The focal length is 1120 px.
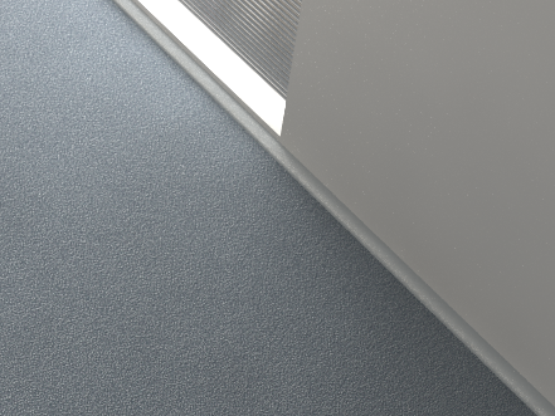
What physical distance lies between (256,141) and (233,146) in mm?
64

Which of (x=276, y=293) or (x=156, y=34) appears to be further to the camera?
(x=156, y=34)

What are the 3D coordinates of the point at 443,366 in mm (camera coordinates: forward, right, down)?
(2636, 381, 363)

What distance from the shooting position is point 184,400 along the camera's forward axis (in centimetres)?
251

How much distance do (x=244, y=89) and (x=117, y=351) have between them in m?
0.84

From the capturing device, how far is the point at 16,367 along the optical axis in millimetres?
2515

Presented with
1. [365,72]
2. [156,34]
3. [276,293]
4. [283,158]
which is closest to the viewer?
[365,72]

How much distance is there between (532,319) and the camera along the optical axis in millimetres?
2471

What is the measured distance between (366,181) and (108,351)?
2.40 ft

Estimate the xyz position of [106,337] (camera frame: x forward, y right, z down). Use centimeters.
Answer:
(258, -39, 30)

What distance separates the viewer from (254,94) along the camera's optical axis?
3.01m

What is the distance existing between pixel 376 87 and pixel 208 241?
60cm

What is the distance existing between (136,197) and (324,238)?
1.59ft

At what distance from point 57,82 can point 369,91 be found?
970 mm

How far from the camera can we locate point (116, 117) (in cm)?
299

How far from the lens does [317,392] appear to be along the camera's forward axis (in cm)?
256

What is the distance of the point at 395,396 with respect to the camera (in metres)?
2.58

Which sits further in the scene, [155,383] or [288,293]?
[288,293]

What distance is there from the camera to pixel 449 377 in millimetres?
2621

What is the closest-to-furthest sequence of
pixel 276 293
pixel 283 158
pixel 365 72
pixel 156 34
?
1. pixel 365 72
2. pixel 276 293
3. pixel 283 158
4. pixel 156 34

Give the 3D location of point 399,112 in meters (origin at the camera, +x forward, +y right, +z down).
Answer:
(2.47, 0.27, -0.21)

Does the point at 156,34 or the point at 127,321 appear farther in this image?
the point at 156,34

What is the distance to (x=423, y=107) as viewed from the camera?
240 cm
